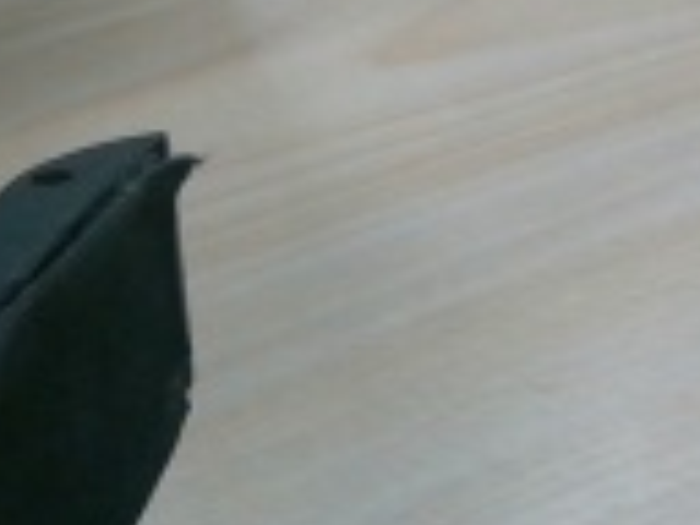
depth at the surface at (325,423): 167 mm.
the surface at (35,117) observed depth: 205 mm.
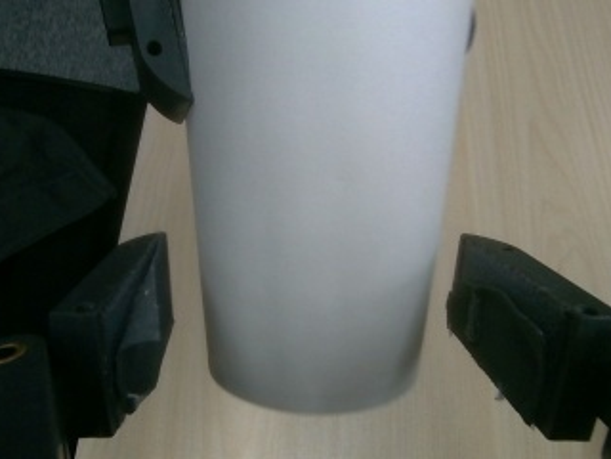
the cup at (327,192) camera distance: 91 mm.
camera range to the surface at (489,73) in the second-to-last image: 204 mm.
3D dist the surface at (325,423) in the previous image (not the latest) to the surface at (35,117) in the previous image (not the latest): 76 mm.
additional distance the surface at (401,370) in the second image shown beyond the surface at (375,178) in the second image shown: 20 mm.
